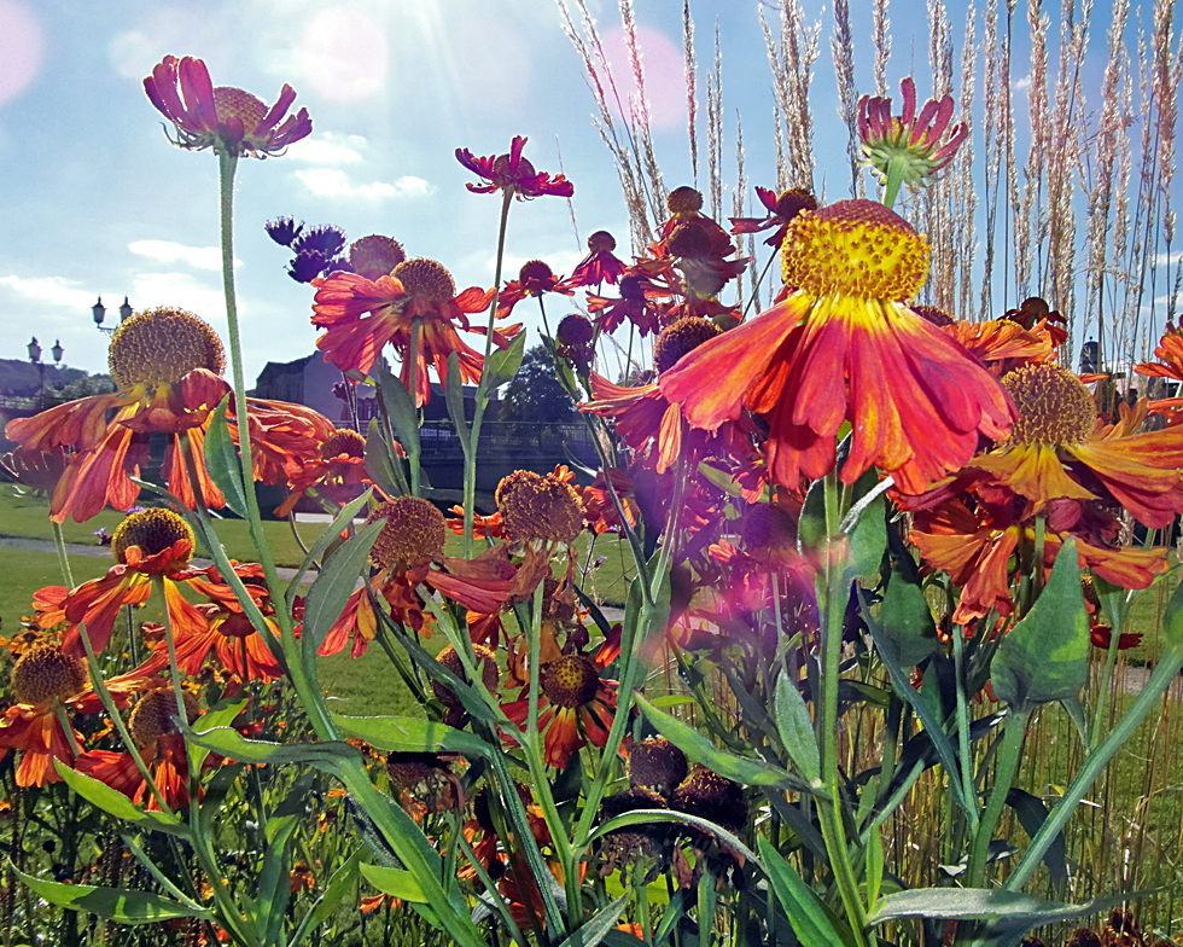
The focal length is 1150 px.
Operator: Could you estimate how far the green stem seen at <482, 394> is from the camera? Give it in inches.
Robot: roughly 12.1in
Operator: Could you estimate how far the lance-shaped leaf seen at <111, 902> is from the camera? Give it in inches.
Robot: roughly 11.6in
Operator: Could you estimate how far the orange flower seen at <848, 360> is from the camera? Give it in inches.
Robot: roughly 8.1in
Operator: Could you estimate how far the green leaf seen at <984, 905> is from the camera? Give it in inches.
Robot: roughly 8.2in
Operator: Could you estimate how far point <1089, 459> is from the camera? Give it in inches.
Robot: roughly 10.2in
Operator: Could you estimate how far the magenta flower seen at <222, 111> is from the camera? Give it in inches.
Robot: roughly 9.3in
